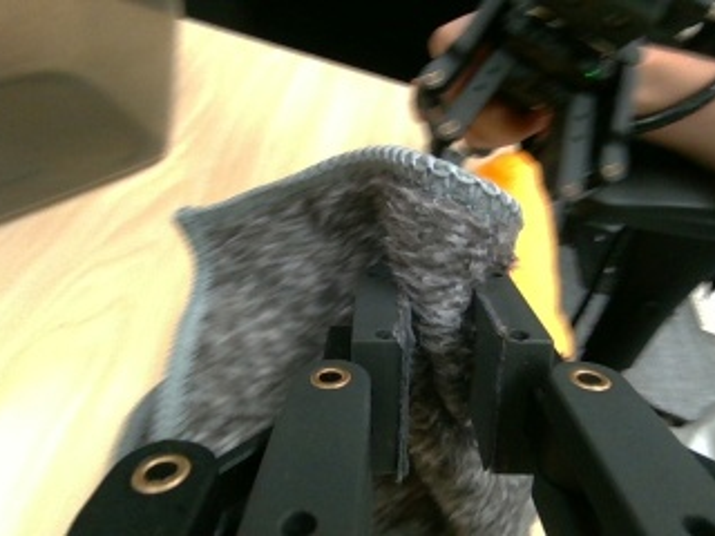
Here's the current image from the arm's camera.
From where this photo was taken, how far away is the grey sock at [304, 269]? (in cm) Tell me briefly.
Its depth is about 11.3 cm.
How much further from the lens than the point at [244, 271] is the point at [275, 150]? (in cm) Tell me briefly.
Something like 23.4 cm.
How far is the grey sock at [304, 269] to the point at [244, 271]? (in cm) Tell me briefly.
The distance is about 1.4 cm.
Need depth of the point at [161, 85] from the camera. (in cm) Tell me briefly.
Estimated at 27.7 cm.
